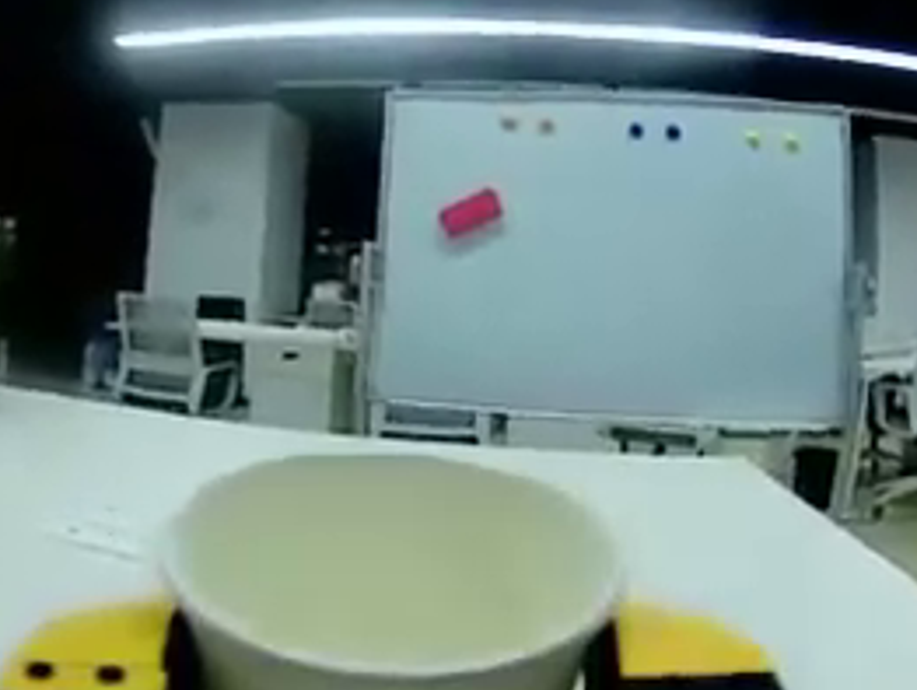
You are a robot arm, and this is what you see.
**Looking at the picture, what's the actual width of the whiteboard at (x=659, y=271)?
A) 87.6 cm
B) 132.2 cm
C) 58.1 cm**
C) 58.1 cm

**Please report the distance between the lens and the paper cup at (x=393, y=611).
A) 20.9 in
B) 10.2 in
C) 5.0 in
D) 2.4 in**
C) 5.0 in

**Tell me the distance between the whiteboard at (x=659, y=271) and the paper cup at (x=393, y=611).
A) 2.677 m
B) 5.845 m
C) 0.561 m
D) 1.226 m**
D) 1.226 m

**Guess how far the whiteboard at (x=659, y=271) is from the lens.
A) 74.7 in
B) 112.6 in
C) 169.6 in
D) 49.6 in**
D) 49.6 in

